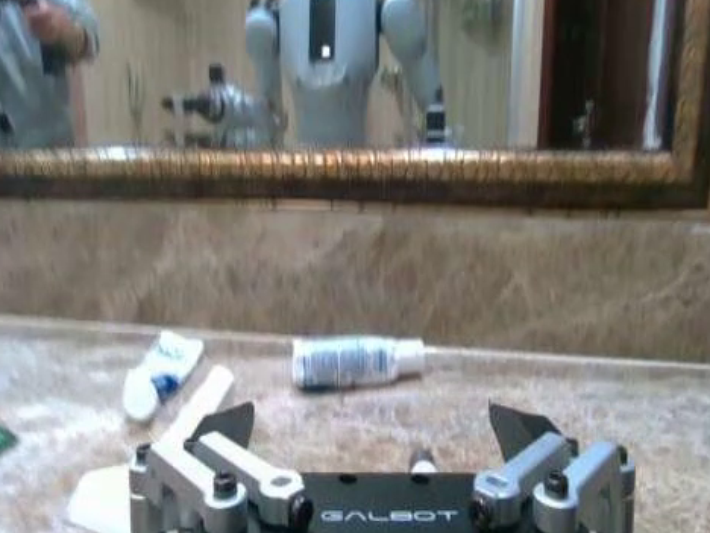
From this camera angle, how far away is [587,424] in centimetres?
45.6

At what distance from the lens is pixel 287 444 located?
1.422 feet

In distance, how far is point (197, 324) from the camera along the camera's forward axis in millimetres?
643

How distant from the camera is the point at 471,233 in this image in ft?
1.861

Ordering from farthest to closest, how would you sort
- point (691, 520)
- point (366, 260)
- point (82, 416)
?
point (366, 260) → point (82, 416) → point (691, 520)

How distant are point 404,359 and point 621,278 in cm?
25.3

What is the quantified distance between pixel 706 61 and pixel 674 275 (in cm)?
16.9

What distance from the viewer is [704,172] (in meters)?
0.522

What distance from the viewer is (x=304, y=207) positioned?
587 mm

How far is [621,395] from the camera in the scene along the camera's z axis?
0.504 metres

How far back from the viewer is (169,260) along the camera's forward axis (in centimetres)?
63.2

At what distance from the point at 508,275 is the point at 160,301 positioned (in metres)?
0.441

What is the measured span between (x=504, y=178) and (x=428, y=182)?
8.2 cm

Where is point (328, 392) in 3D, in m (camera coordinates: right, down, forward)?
(-0.029, 0.098, 0.515)

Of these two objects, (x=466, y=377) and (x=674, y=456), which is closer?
(x=674, y=456)

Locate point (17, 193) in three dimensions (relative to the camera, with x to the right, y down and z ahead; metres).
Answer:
(-0.461, -0.075, 0.659)

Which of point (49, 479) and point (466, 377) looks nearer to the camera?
point (49, 479)

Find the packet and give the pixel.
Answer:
(204, 392)
